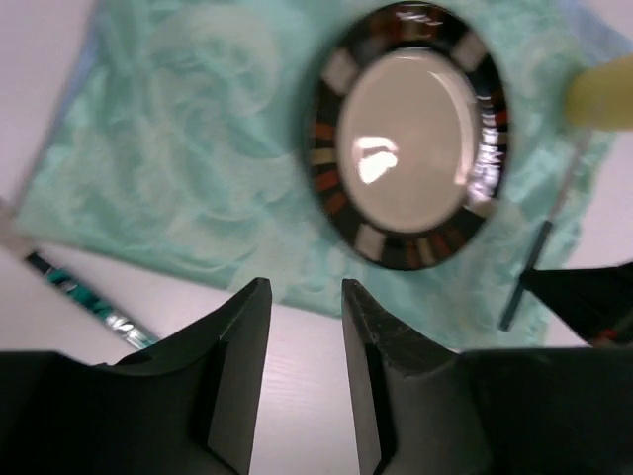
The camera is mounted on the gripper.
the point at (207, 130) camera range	26.9 cm
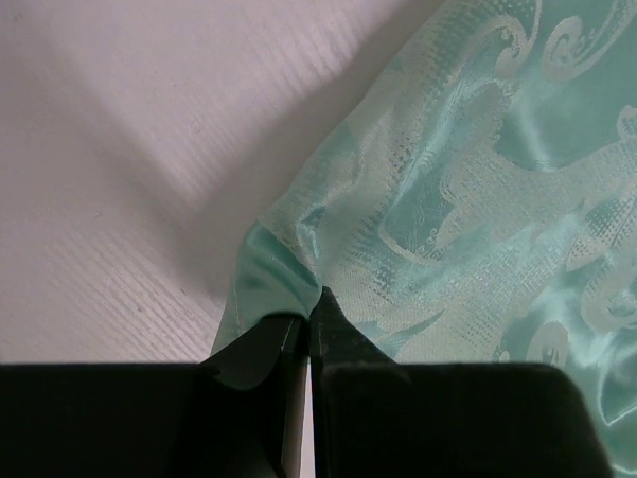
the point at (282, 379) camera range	7.7 cm
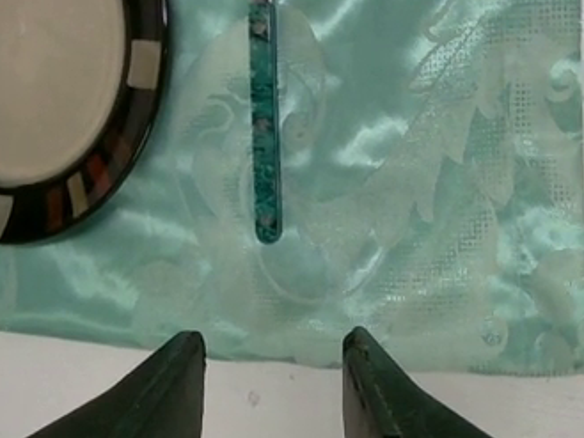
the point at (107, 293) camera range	39.2 cm
